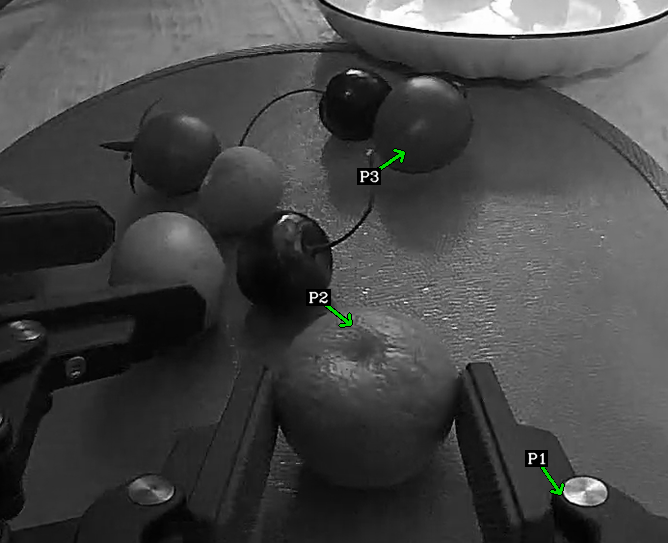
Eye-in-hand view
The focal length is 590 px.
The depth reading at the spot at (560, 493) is 3.0 inches.
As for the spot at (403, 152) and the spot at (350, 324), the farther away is the spot at (403, 152).
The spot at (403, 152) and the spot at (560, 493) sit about 5.0 inches from each other.
